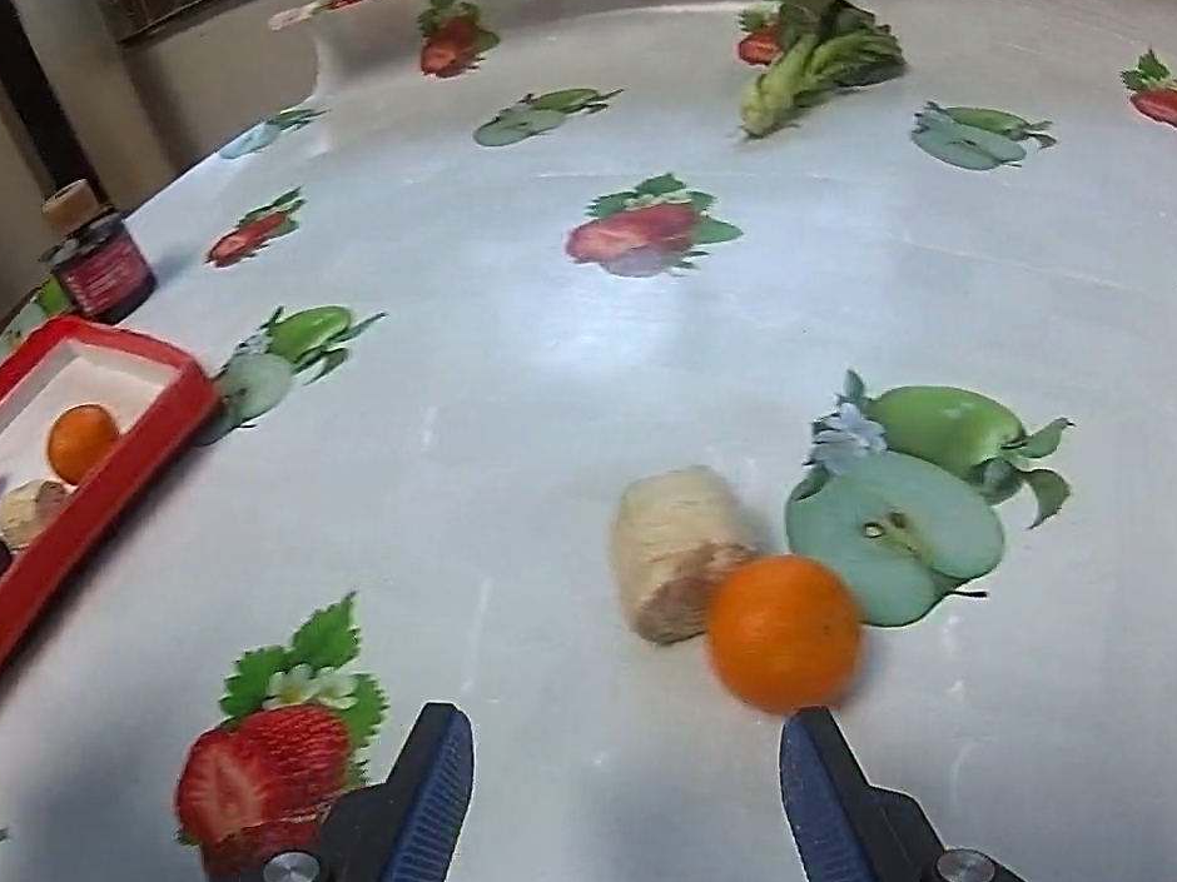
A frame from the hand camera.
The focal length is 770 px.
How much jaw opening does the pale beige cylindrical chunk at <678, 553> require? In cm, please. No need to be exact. 3
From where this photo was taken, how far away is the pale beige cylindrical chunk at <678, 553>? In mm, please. 169
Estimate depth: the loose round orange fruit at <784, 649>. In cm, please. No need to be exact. 15
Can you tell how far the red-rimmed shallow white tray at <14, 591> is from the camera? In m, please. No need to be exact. 0.22
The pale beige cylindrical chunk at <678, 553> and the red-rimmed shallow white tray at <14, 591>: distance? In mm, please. 241
